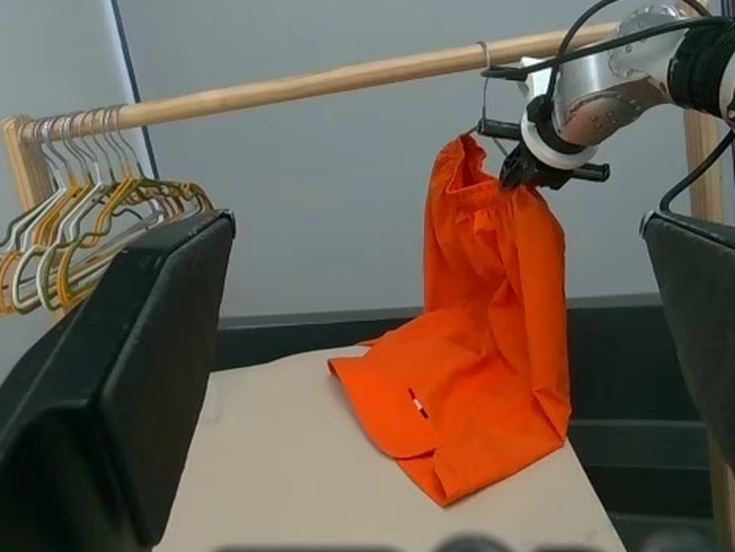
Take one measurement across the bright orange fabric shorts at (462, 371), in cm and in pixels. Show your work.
Actual size: about 24.8 cm
Endpoints: (408, 476), (548, 207)
Apparent size = sqrt((548 - 408)^2 + (476 - 207)^2) = 303 px
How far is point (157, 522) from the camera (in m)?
0.074
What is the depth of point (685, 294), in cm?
9.2
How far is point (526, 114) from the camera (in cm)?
50.9
